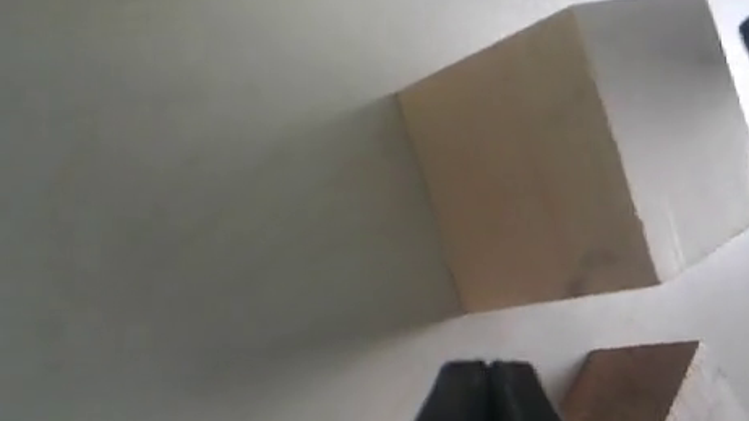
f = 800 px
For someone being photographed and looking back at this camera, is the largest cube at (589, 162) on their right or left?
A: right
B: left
B

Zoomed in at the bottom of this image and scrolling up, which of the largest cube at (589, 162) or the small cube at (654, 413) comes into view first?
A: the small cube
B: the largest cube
A

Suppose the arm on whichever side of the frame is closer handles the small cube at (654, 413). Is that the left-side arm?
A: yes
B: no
B

